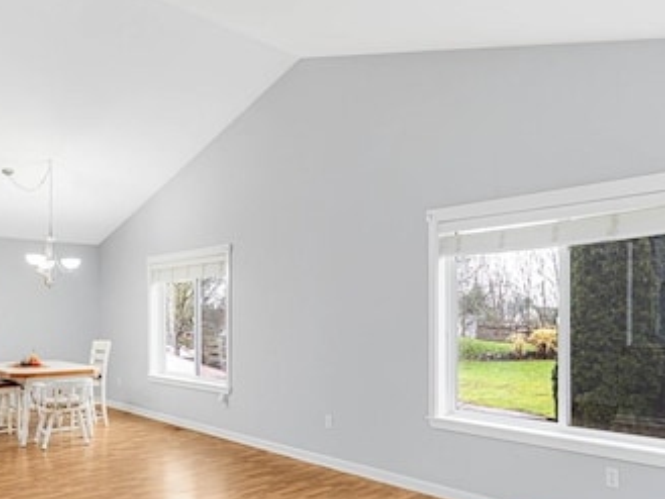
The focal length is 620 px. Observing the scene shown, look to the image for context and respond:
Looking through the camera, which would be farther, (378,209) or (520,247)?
(378,209)

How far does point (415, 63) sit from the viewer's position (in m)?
4.70

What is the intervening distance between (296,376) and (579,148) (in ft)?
10.2

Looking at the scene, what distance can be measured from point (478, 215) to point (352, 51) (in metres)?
1.55

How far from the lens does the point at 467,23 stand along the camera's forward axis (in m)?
3.57

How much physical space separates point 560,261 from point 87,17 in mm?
3613

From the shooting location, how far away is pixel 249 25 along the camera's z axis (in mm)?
4153

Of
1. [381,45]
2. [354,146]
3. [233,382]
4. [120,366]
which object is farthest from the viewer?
[120,366]

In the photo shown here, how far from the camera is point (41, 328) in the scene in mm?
8453

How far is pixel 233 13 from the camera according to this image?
393 cm

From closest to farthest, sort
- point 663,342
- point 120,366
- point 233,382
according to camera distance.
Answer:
point 663,342
point 233,382
point 120,366

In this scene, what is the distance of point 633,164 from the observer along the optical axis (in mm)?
3524

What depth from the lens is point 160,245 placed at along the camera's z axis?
7.61 m

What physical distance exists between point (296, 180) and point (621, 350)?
10.3ft

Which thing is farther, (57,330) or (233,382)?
(57,330)

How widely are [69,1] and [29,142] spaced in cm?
219

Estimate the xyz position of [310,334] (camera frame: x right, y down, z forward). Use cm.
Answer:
(-20, 76, 546)

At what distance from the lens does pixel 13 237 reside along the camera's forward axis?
27.0 ft

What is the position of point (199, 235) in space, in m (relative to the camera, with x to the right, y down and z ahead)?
(-1.50, -0.15, 6.94)

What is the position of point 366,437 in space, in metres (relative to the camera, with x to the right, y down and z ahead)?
(0.27, 1.51, 4.91)

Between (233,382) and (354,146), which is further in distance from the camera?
(233,382)

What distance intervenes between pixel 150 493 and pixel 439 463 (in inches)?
83.5

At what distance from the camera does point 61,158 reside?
6.38 metres
